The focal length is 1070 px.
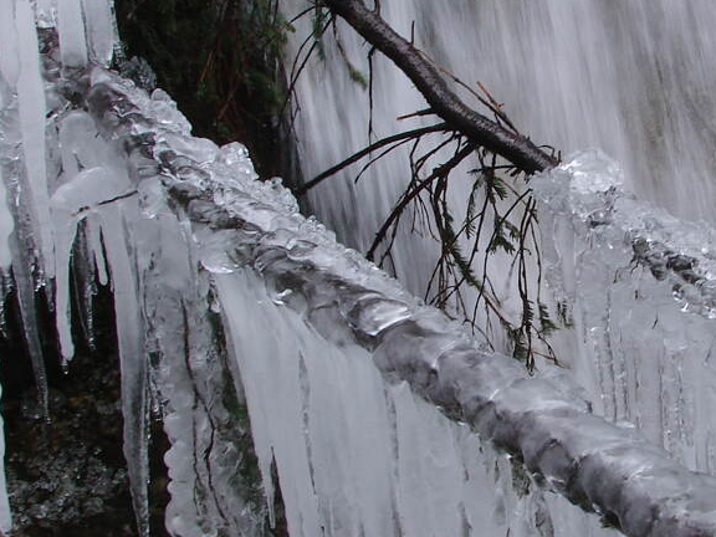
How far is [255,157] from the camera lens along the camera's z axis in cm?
355

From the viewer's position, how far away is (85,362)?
10.3 ft

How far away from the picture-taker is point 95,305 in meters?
3.35

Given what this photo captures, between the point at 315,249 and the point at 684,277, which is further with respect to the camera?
the point at 684,277

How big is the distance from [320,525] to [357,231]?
2.11 metres

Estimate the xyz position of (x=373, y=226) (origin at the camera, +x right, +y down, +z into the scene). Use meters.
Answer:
(0.06, -0.14, 3.68)

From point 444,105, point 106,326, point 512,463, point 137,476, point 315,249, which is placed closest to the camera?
point 512,463

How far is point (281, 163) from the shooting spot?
3.62 meters

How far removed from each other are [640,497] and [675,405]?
3.10 feet

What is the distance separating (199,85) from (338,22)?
1.24 meters

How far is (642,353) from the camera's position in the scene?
1.98m

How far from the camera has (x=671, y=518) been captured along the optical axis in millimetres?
1006

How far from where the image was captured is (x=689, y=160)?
4.72 meters

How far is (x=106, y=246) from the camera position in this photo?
1.92 m

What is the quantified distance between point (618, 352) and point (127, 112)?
994 mm

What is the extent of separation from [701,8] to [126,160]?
155 inches

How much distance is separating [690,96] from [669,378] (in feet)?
10.4

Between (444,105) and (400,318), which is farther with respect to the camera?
(444,105)

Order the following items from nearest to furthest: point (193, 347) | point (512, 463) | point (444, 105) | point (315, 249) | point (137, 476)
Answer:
point (512, 463) → point (315, 249) → point (193, 347) → point (137, 476) → point (444, 105)

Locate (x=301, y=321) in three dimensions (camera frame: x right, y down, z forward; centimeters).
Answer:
(-7, 7, 142)

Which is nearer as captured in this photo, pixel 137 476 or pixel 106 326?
pixel 137 476

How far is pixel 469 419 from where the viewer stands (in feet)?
3.98

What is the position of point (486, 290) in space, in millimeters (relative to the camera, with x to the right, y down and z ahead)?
(468, 79, 3870)
